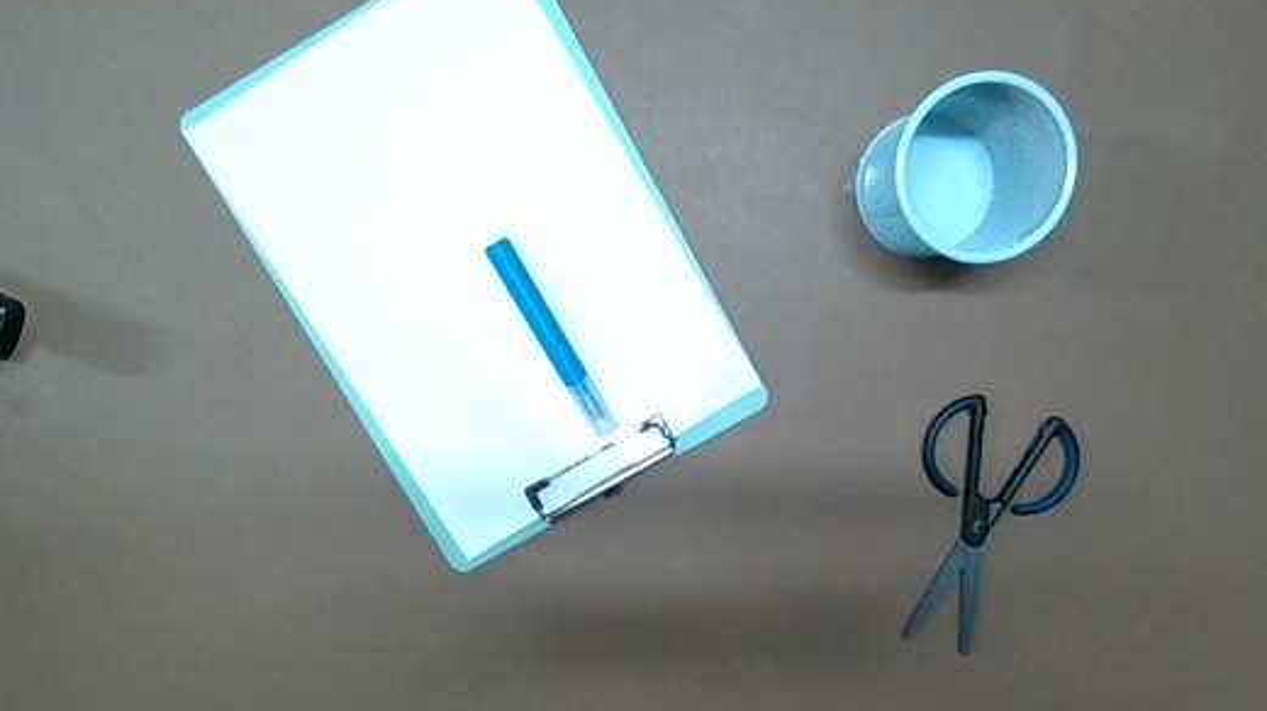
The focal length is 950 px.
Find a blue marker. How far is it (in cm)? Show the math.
Position in the image: (508, 264)
Edge pixels: (496, 244), (607, 431)
Apparent size = √((607 − 496)² + (431 − 244)²) = 217 px
Real size ≈ 12.6 cm
Depth = focal length × real size / apparent size = 950 × 12.6 / 217 = 55.2 cm
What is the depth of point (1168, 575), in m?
0.60
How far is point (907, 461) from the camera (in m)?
0.58
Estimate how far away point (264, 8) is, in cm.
52.7
